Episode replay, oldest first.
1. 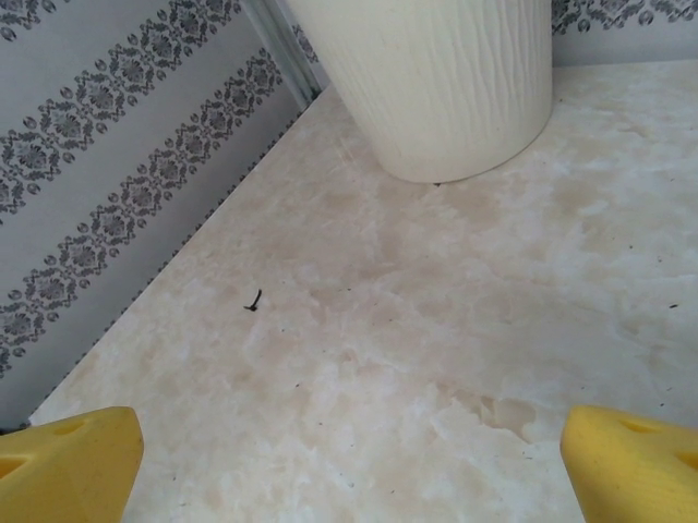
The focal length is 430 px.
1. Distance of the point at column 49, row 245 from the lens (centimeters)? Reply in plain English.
Somewhere near 57.6 cm.
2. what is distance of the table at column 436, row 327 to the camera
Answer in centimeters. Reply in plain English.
Its depth is about 37.6 cm.
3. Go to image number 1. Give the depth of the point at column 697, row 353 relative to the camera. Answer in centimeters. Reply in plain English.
Around 28.0 cm.
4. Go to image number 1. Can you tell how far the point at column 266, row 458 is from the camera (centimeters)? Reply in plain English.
Maybe 36.7 cm.
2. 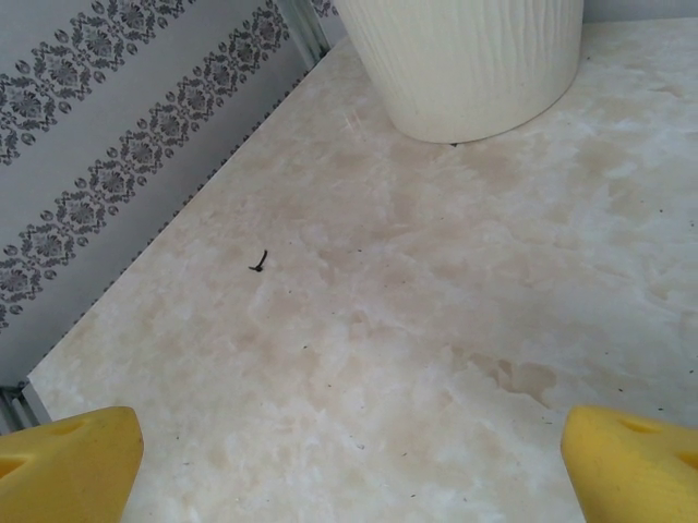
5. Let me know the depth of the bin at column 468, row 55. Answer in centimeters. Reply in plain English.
Somewhere near 37.5 cm.
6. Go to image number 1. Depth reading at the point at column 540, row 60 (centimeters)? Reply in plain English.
41.1 cm from the camera.
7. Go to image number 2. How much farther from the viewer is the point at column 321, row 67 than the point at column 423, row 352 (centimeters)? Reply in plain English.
My estimate is 36.7 cm.
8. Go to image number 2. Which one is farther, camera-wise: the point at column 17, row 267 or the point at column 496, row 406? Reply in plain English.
I think the point at column 17, row 267.
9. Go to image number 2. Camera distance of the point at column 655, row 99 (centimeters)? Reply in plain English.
Its depth is about 39.1 cm.
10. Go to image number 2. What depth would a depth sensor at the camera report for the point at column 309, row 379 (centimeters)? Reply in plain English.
36.6 cm or so.
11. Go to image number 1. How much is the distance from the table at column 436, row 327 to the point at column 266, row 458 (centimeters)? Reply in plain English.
Looks like 18.5 cm.
